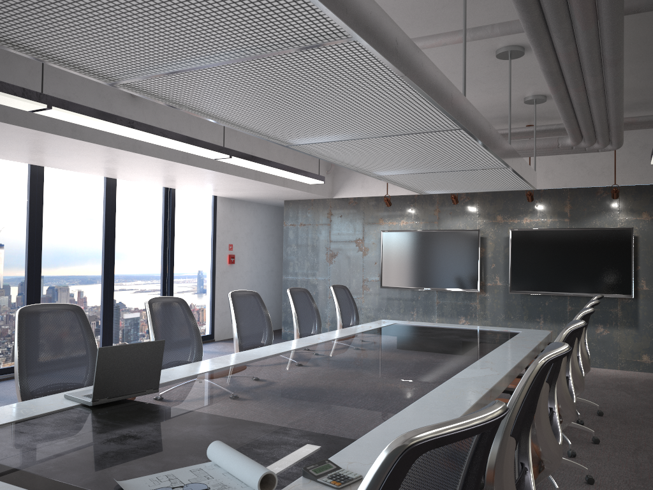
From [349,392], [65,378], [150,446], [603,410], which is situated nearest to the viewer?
[150,446]

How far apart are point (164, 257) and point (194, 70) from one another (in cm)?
673

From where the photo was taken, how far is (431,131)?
3676mm

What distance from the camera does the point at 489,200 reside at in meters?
8.65

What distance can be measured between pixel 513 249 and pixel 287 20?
275 inches

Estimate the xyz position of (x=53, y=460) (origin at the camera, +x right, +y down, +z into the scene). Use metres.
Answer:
(-0.94, 0.74, 1.94)

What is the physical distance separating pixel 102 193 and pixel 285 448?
6715 millimetres

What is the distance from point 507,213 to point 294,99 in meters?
6.19

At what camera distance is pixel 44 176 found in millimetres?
7140

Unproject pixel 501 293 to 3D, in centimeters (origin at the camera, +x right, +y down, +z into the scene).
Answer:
(264, 73, 852)

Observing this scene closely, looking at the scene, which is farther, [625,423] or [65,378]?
[625,423]

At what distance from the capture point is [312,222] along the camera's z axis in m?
10.1

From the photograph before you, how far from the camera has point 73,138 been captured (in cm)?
523

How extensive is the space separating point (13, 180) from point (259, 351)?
4386 millimetres

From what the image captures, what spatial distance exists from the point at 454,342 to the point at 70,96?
163 inches

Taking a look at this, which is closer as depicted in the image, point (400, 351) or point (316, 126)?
point (316, 126)

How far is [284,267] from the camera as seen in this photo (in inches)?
406

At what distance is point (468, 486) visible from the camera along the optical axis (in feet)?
4.21

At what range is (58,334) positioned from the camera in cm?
332

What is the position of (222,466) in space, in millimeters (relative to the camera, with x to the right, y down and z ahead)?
(-341, 724, 1848)

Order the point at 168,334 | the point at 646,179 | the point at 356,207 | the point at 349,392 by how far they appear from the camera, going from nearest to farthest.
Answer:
the point at 349,392
the point at 168,334
the point at 646,179
the point at 356,207

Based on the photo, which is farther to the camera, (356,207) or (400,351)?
(356,207)

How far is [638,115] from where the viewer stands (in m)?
7.19
